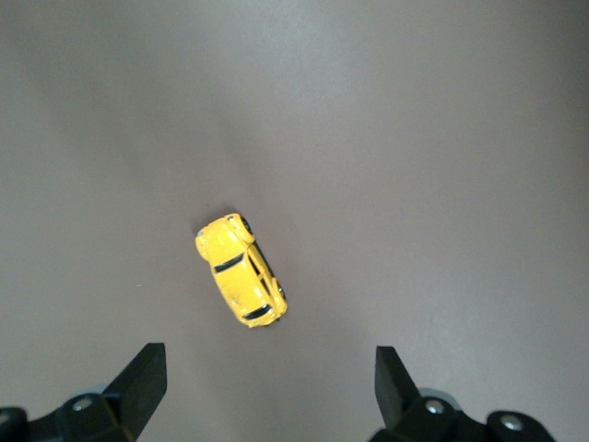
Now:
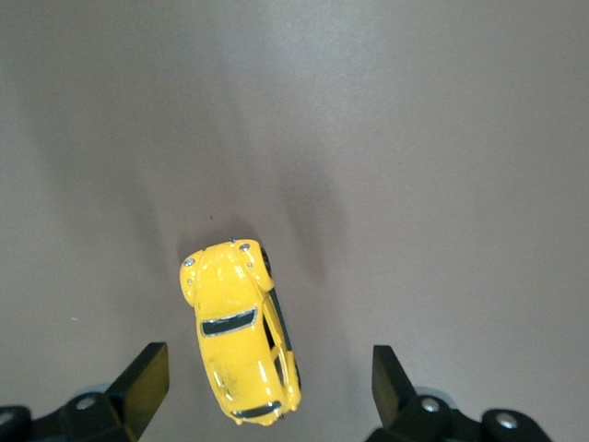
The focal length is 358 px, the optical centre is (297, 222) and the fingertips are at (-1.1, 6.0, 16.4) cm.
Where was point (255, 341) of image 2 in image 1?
[246, 271]
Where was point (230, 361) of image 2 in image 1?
[234, 284]
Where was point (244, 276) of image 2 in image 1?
[233, 235]
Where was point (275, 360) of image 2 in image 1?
[261, 280]
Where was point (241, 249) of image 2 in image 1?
[228, 220]
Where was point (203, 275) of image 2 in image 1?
[209, 240]
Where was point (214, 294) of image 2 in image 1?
[217, 250]
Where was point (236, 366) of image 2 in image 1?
[238, 287]
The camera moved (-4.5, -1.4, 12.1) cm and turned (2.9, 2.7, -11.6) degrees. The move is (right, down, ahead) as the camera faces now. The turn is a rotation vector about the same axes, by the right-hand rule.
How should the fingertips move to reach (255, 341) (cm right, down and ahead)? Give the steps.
Match in image 1: (246, 271)
Lens distortion: small
Without the rotation = (246, 271) rotated by (-2.9, -2.7, 11.6) degrees = (217, 277)
Parallax in y = 277 - 341 = -64 px
Pixels from centre = 277 - 222 = 55 px
Depth = (focal length · move down - pixels from centre · move ahead) / parallax = (358 · (-1.4) - 55 · 12.1) / (-64) = (-501.2 - 665.5) / (-64) = -1166.7 / (-64) = 18.2 cm
Right of the camera = (x - centre x) · depth / focal length = (255 - 297) · 18.2 / 358 = -2.1 cm
Down from the camera = (y - centre y) · depth / focal length = (341 - 222) · 18.2 / 358 = 6.0 cm
Offset = (right, down, depth) - fingertips = (-2.1, 6.0, 18.2) - (-1.1, 6.0, 16.4) = (-1.0, 0.0, 1.8) cm
Between the fingers? no
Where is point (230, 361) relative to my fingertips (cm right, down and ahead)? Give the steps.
Match in image 1: (234, 284)
Lens distortion: small
Without the rotation = (234, 284) rotated by (-2.9, -2.7, 11.6) degrees = (203, 287)
Parallax in y = 287 - 361 = -74 px
Pixels from centre = 287 - 222 = 65 px
Depth = (focal length · move down - pixels from centre · move ahead) / parallax = (358 · (-1.4) - 65 · 12.1) / (-74) = (-501.2 - 786.5) / (-74) = -1287.7 / (-74) = 17.4 cm
Right of the camera = (x - centre x) · depth / focal length = (230 - 297) · 17.4 / 358 = -3.3 cm
Down from the camera = (y - centre y) · depth / focal length = (361 - 222) · 17.4 / 358 = 6.8 cm
Offset = (right, down, depth) - fingertips = (-3.3, 6.8, 17.4) - (-1.1, 6.0, 16.4) = (-2.2, 0.8, 1.0) cm
Between the fingers? maybe
